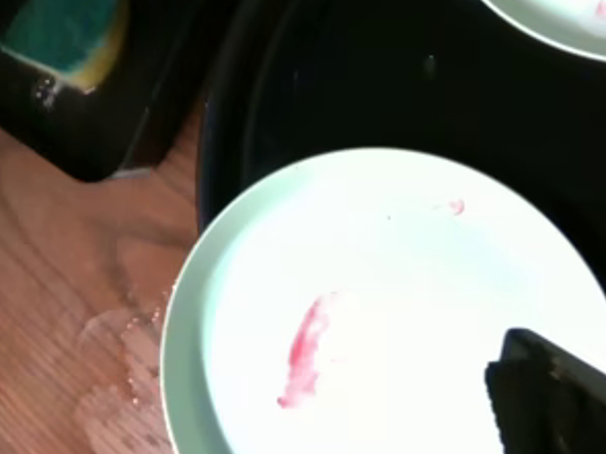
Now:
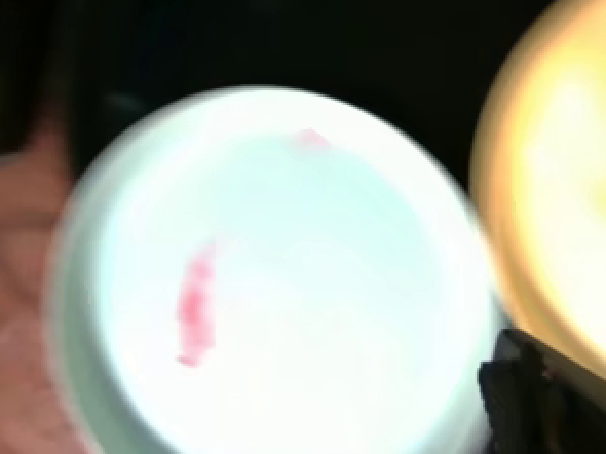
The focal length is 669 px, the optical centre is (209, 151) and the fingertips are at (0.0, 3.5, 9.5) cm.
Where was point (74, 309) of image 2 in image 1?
[183, 332]
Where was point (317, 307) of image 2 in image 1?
[430, 377]
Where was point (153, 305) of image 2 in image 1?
[261, 341]
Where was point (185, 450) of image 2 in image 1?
out of view
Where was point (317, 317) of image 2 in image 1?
[428, 387]
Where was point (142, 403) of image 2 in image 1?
[233, 434]
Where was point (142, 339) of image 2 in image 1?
[244, 372]
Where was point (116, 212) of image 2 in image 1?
[239, 242]
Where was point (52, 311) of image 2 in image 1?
[164, 327]
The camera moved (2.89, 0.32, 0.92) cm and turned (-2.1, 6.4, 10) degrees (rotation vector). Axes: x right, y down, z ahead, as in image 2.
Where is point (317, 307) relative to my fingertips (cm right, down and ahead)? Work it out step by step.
Match in image 1: (430, 377)
Lens distortion: small
Corrected for the turn = (430, 377) rotated by (2.1, -6.4, -10) degrees = (380, 310)
Parallax in x = 380 - 317 = 63 px
Pixels from centre = 380 - 209 = 171 px
Depth = (focal length · move right - pixels from centre · move ahead) / parallax = (669 · 2.89 - 171 · 0.92) / 63 = (1933.41 - 157.32) / 63 = 1776.09 / 63 = 28.2 cm
Right of the camera = (x - centre x) · depth / focal length = (317 - 209) · 28.2 / 669 = 4.6 cm
Down from the camera = (y - centre y) · depth / focal length = (307 - 151) · 28.2 / 669 = 6.6 cm
Offset = (right, down, depth) - fingertips = (4.6, 6.6, 28.2) - (0.0, 3.5, 9.5) = (4.6, 3.1, 18.7) cm
Between the fingers? no
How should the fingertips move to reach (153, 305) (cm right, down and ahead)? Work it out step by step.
Match in image 1: (261, 341)
Lens distortion: small
Corrected for the turn = (261, 341) rotated by (2.1, -6.4, -10) degrees = (216, 309)
Parallax in x = 216 - 153 = 63 px
Pixels from centre = 216 - 209 = 7 px
Depth = (focal length · move right - pixels from centre · move ahead) / parallax = (669 · 2.89 - 7 · 0.92) / 63 = (1933.41 - 6.44) / 63 = 1926.97 / 63 = 30.6 cm
Right of the camera = (x - centre x) · depth / focal length = (153 - 209) · 30.6 / 669 = -2.6 cm
Down from the camera = (y - centre y) · depth / focal length = (305 - 151) · 30.6 / 669 = 7.0 cm
Offset = (right, down, depth) - fingertips = (-2.6, 7.0, 30.6) - (0.0, 3.5, 9.5) = (-2.6, 3.5, 21.1) cm
Between the fingers? no
